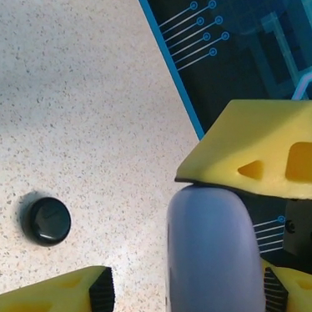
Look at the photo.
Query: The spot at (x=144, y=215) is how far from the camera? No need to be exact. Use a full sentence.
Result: Relative to the camera, the spot at (x=144, y=215) sits at a depth of 0.48m.
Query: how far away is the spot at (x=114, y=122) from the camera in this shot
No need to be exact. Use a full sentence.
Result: The camera sees the spot at (x=114, y=122) at a depth of 0.49m.
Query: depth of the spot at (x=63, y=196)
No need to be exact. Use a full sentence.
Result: From the lens, the spot at (x=63, y=196) is about 0.37m away.
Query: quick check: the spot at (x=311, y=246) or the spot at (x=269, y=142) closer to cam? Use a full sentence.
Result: Comparing how far the spot at (x=311, y=246) and the spot at (x=269, y=142) are from the camera, the nearer is the spot at (x=269, y=142).
